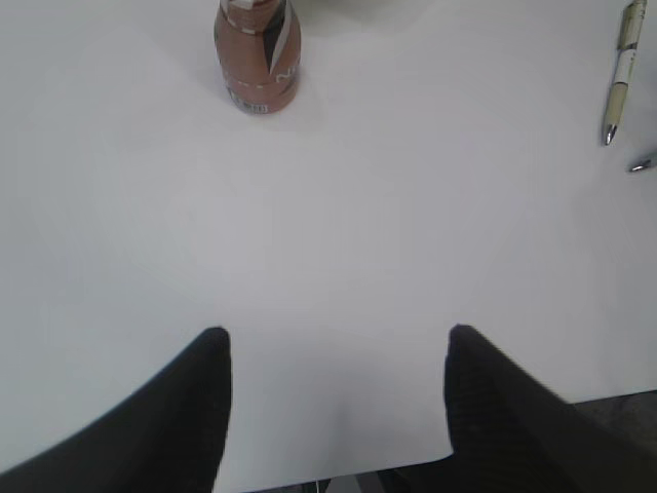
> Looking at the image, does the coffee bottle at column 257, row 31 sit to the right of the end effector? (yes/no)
No
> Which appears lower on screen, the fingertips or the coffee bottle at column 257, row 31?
The fingertips are lower in the image.
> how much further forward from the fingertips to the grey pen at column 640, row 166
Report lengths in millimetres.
314 mm.
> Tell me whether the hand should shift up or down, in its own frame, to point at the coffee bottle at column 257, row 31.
The gripper should go up.
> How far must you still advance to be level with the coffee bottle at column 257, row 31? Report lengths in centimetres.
I'd say 21.8 cm.
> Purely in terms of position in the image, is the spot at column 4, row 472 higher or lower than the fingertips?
The spot at column 4, row 472 is lower in the image.
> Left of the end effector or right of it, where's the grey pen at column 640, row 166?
Right, I think.
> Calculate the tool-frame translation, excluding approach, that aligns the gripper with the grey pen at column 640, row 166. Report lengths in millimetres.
Go 253 mm to the right and 30 mm down.
